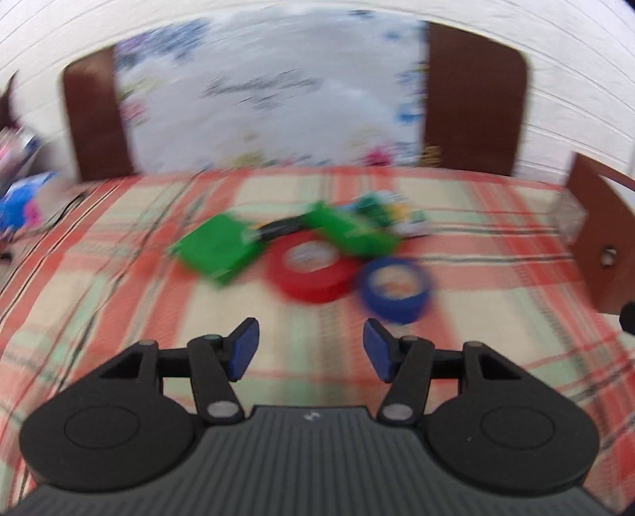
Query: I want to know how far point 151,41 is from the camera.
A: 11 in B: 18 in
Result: A
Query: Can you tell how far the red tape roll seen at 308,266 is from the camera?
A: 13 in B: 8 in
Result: B
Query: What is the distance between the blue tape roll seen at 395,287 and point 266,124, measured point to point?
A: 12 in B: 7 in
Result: A
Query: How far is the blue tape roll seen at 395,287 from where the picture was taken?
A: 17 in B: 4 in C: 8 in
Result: C
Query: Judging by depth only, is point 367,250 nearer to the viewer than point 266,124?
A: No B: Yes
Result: B
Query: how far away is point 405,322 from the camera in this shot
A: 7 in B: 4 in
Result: A
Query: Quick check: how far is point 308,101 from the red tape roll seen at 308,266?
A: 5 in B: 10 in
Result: B
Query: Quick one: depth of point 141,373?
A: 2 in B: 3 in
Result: B
